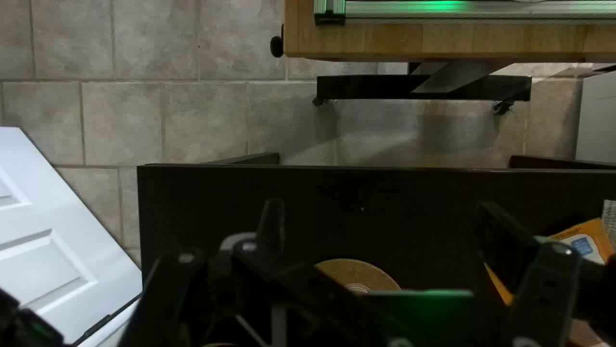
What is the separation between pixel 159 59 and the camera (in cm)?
117.0

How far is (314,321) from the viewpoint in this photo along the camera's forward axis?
0.082 m

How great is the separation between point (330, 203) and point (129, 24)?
1.071 metres

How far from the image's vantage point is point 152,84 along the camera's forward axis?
1.183 meters

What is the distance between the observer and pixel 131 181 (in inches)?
48.73

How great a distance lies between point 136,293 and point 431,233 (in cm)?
107.3

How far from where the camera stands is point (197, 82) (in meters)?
1.164

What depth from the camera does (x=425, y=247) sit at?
469mm

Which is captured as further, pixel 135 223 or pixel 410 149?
pixel 135 223

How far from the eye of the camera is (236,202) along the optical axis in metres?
0.497

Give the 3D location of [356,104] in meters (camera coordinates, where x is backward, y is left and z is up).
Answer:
(-1.112, -0.147, 0.222)

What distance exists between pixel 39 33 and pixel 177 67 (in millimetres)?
505

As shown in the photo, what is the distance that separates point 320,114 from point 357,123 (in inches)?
4.71

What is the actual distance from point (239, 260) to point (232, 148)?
109.9 cm

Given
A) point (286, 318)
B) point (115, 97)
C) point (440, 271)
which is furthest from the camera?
point (115, 97)

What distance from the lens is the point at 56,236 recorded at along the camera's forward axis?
3.555 ft

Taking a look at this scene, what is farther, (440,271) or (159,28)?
(159,28)

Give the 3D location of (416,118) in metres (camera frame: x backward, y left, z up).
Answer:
(-1.097, -0.330, 0.176)

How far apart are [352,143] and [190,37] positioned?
630 millimetres

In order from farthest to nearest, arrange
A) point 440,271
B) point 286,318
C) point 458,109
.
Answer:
point 458,109
point 440,271
point 286,318

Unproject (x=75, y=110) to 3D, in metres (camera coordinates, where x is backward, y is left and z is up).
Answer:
(-1.226, 0.811, 0.223)

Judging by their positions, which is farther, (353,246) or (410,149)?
(410,149)

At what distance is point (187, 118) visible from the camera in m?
1.183
